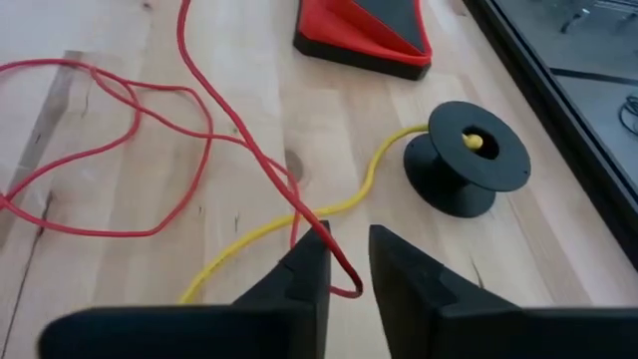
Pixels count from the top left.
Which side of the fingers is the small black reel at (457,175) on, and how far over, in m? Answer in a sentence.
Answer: Measured sideways from the fingers, the position of the small black reel at (457,175) is 0.064m right.
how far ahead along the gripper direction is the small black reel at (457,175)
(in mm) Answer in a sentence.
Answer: The axial distance from the jaws to the small black reel at (457,175) is 70mm.
